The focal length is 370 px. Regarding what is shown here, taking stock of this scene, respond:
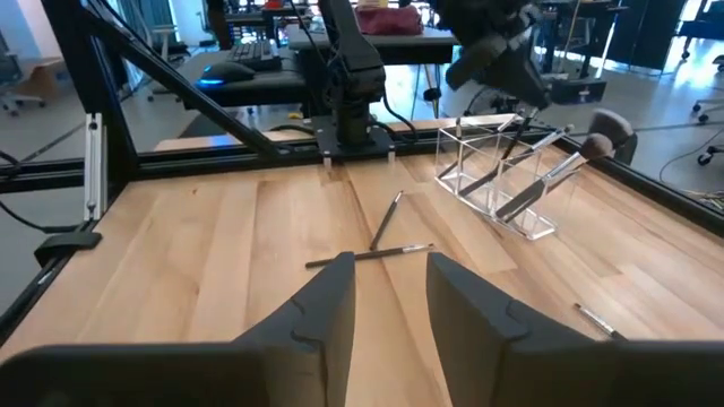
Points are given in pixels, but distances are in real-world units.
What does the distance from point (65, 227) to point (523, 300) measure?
0.552 metres

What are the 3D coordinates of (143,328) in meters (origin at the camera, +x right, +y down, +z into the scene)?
(-0.186, 0.107, 0.315)

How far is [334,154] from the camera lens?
0.587 metres

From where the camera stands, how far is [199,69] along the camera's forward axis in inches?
37.10

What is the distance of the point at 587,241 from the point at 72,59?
26.40 inches

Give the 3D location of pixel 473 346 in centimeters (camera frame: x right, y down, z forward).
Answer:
(2.3, 2.8, 7.3)

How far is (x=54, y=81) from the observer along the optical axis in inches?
154.43

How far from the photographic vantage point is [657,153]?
2684mm

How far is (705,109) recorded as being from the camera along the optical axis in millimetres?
3516

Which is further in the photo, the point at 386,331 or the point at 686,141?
the point at 686,141

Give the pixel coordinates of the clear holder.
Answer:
[499,180]

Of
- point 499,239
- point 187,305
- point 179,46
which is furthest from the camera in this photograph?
point 179,46

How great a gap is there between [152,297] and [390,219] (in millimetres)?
272

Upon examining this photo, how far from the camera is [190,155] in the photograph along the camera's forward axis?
1.981ft

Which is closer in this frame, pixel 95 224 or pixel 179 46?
pixel 95 224

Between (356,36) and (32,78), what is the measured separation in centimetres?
474.3

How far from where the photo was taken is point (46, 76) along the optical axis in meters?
3.833

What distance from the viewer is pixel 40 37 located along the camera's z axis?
150.70 inches
